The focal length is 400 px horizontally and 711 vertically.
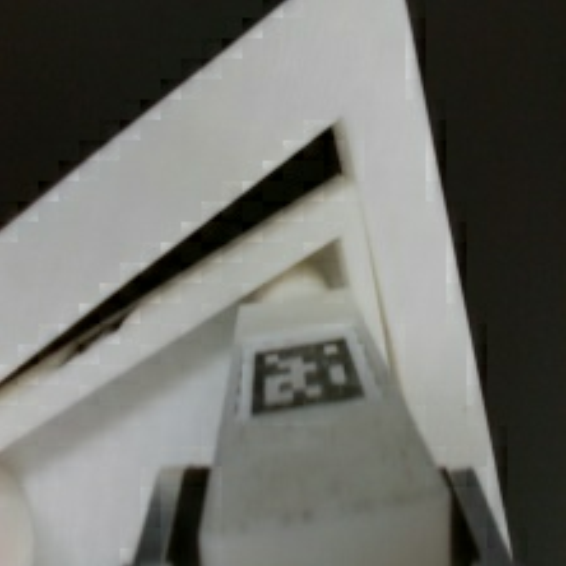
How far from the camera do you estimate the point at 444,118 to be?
0.13m

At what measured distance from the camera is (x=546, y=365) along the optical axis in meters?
0.14

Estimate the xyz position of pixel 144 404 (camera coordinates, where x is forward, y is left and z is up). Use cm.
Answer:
(13.6, 4.6, -2.3)

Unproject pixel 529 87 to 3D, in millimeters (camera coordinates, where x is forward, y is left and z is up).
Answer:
(130, -80, 36)

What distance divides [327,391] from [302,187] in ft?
0.20

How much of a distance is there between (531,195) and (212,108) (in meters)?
0.11

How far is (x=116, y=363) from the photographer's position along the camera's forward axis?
109mm

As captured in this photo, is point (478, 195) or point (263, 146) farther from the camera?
point (478, 195)

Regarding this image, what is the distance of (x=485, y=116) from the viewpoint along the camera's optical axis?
13.1 centimetres

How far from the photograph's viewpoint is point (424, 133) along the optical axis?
104 millimetres

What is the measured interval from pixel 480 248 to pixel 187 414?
105 millimetres

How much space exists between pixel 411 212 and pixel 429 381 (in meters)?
0.03

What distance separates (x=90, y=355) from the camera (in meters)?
0.11

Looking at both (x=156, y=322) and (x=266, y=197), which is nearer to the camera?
(x=156, y=322)

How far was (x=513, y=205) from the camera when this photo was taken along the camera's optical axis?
0.14m

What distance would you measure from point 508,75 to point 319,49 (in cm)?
7.0

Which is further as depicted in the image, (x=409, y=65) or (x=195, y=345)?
(x=195, y=345)

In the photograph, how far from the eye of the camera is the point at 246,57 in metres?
0.10

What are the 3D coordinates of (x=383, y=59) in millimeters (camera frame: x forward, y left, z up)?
(102, -25, 32)

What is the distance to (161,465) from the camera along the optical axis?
5.39 inches

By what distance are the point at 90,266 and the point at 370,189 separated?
7.5 cm
